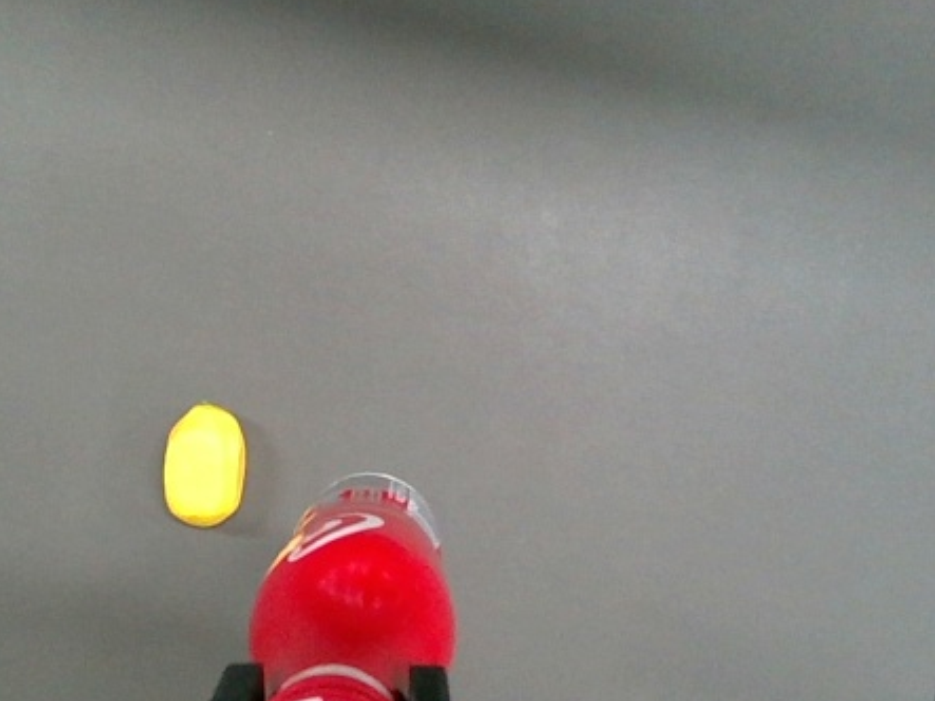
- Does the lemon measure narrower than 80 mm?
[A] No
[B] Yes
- [B]
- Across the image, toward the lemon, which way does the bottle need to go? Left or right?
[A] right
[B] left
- [B]
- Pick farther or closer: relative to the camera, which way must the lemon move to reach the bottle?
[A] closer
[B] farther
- [A]
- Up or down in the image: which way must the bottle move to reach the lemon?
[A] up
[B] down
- [A]
